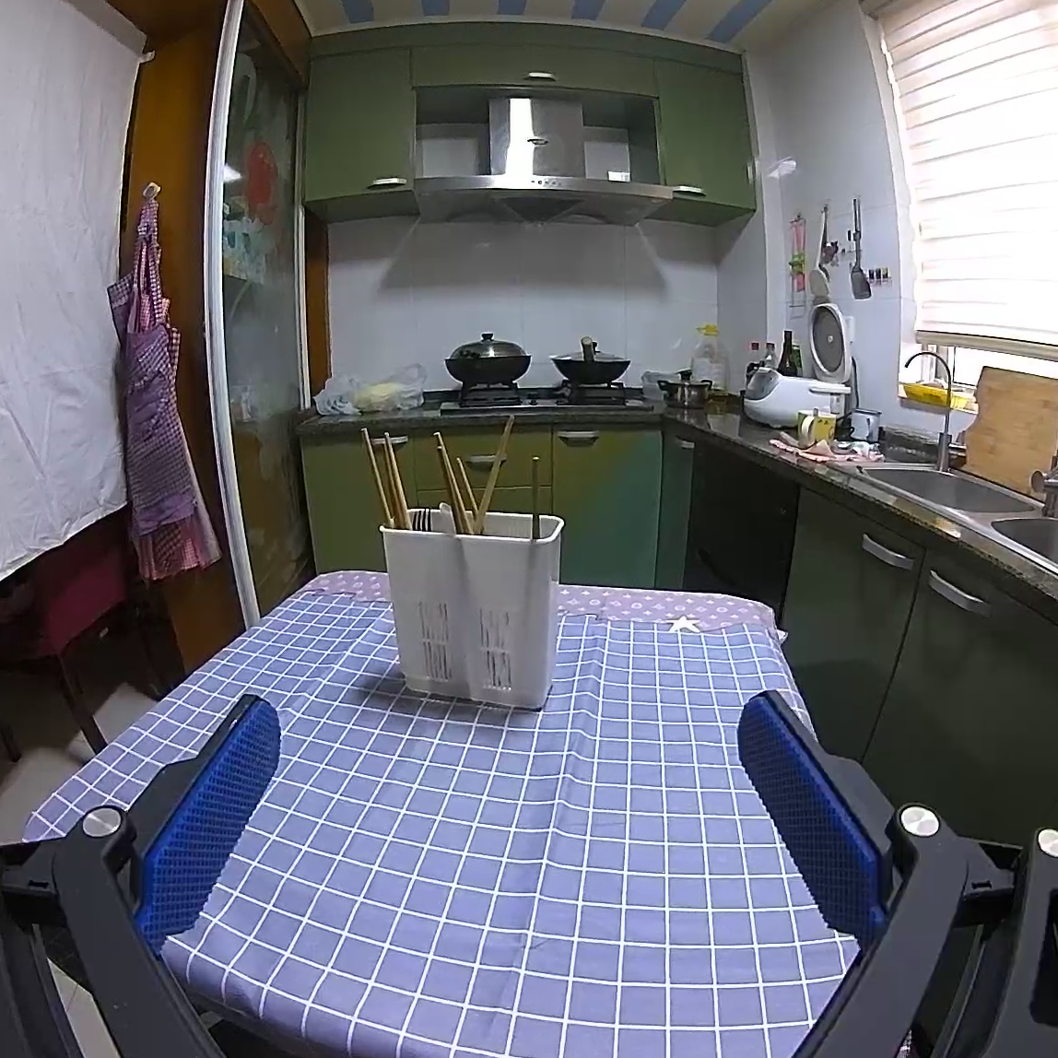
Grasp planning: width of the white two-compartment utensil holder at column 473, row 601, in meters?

0.141 meters.

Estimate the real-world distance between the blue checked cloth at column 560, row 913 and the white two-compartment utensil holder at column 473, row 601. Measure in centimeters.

25.0 centimeters.

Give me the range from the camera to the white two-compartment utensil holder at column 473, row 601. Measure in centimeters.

45.4 centimeters.

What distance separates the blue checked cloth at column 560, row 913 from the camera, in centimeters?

27.9 centimeters.

